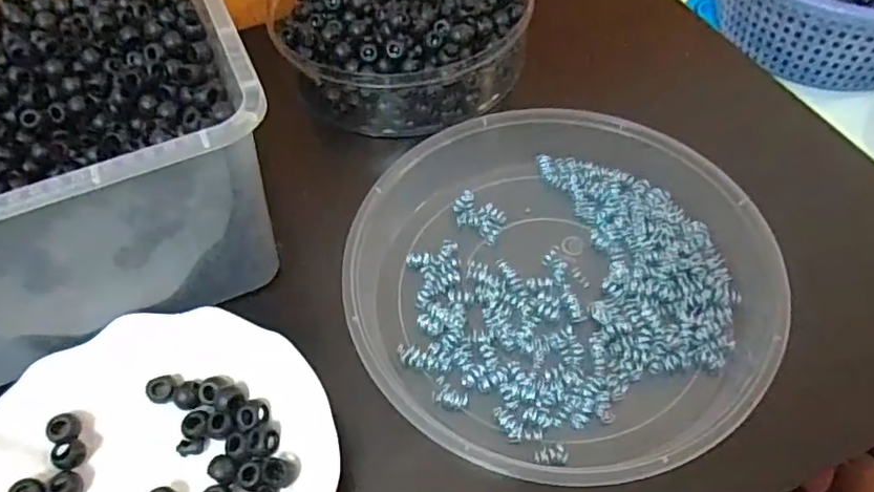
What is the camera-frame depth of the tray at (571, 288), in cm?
34.7
